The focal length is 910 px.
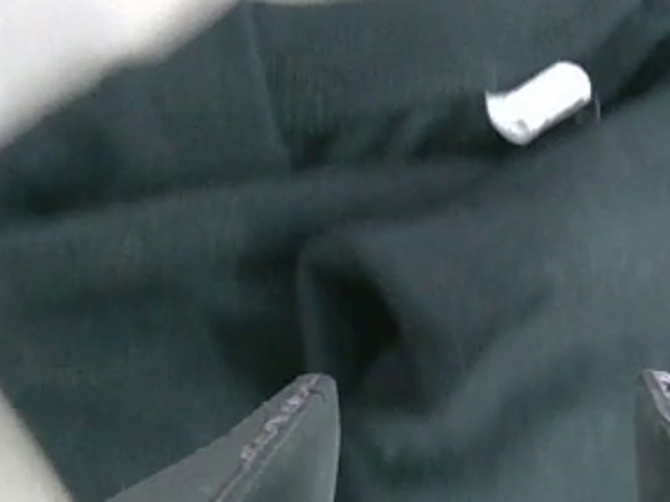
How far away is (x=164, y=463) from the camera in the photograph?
17.5cm

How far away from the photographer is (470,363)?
0.174 m

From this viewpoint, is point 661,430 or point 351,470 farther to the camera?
point 351,470

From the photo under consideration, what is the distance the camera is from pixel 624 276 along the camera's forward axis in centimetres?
19.5

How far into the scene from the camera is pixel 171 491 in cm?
9.9

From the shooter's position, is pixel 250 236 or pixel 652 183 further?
pixel 652 183

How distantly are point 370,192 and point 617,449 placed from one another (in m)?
0.078

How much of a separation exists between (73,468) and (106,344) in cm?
2.3

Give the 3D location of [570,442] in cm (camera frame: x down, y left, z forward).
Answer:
(4.1, -5.0, 18.8)

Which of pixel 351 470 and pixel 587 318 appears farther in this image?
pixel 587 318

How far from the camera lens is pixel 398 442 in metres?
0.171

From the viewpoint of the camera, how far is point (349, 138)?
0.189 metres

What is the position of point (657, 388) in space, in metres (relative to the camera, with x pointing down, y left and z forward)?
(0.020, -0.048, 0.129)

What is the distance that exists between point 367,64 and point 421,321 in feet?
0.194

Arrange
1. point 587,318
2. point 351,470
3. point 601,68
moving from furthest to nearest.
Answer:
point 601,68 → point 587,318 → point 351,470

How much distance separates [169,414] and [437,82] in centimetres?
8.8

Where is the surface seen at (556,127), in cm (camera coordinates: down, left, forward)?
(-2.8, -5.1, 20.4)

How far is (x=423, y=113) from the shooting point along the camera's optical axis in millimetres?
195

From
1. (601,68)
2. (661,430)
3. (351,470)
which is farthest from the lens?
(601,68)

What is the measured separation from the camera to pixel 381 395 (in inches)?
6.72

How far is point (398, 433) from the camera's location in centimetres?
17.1

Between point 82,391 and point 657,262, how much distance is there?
0.123 metres

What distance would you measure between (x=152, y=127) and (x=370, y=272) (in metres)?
0.046
